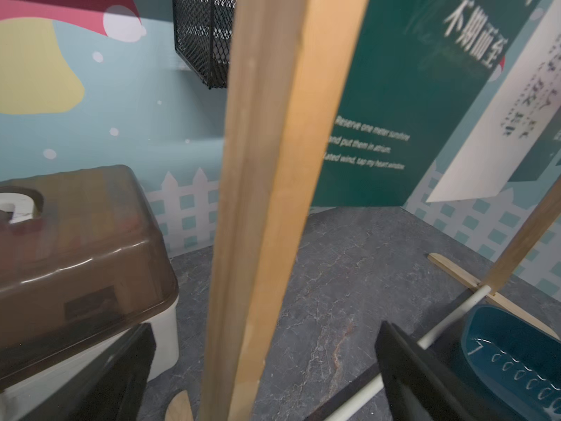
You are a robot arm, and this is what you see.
Camera-to-pixel (498, 286) range? Answer in centimeters. Digits only.

50.5

Camera-to-pixel (99, 337) range? Answer in centimeters. Digits only.

19.5

Camera-to-pixel (506, 227) range? Answer in centimeters. Digits only.

62.9

Camera-to-pixel (16, 154) range? Answer in centimeters. Digits only.

28.7

Camera-to-pixel (184, 239) range? Answer in centimeters. Digits only.

50.8

